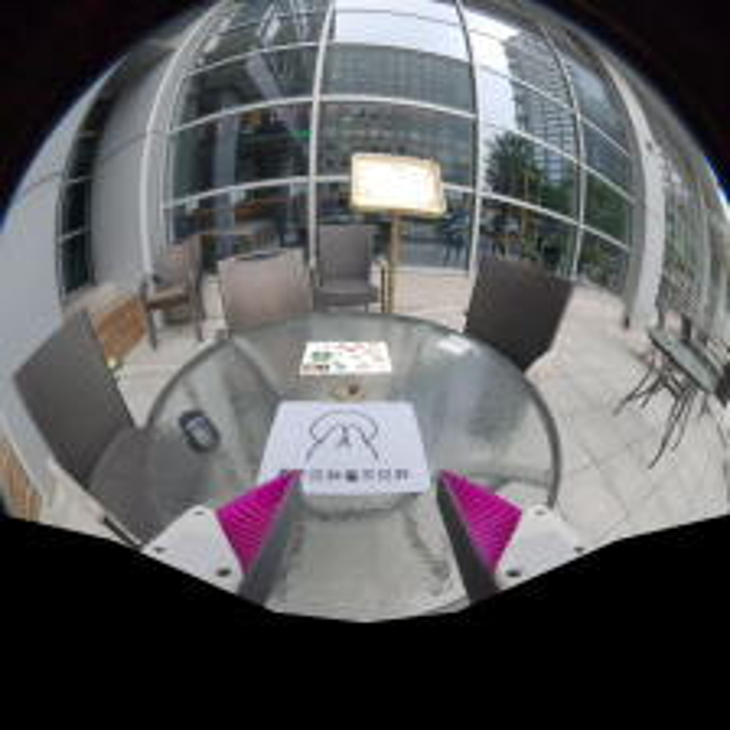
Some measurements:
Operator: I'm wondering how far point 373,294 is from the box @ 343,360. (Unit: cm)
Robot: 166.6
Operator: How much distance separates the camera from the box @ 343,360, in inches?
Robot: 28.1
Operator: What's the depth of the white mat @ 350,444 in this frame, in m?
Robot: 0.472
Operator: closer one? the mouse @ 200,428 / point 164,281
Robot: mouse @ 200,428
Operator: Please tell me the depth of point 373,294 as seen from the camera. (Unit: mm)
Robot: 2281
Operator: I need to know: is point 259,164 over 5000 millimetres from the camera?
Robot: No.
